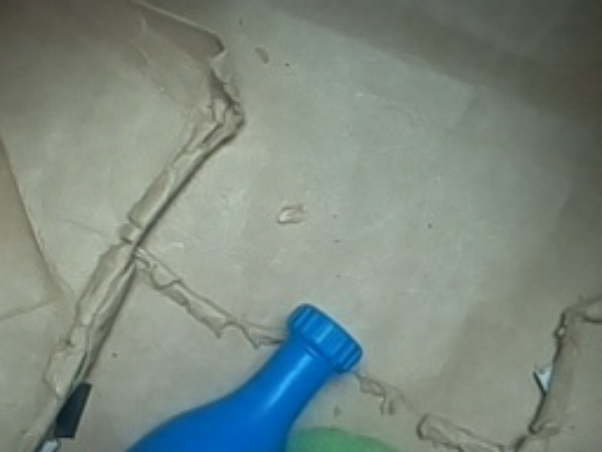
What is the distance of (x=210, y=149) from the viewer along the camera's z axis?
0.182m

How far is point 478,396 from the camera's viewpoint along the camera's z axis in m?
0.183

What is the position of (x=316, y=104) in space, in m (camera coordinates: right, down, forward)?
(0.004, -0.029, 0.186)

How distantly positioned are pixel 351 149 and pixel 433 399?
0.061 metres

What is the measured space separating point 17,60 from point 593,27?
13.0 centimetres

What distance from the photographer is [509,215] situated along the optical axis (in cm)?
18.6

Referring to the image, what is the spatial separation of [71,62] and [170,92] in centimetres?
2.5

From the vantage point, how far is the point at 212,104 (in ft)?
0.603

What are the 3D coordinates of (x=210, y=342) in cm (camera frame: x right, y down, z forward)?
(-2.1, 2.7, 18.0)

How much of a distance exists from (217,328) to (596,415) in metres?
0.089

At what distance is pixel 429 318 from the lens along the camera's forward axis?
184 millimetres

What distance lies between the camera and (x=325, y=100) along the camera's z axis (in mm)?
186

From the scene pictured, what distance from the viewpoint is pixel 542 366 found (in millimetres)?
184

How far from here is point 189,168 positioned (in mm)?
181

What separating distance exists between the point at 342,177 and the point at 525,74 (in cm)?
4.7

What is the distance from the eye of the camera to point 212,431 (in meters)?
0.169

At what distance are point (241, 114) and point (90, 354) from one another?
0.217 feet

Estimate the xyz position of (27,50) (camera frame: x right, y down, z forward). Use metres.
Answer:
(-0.065, -0.042, 0.181)
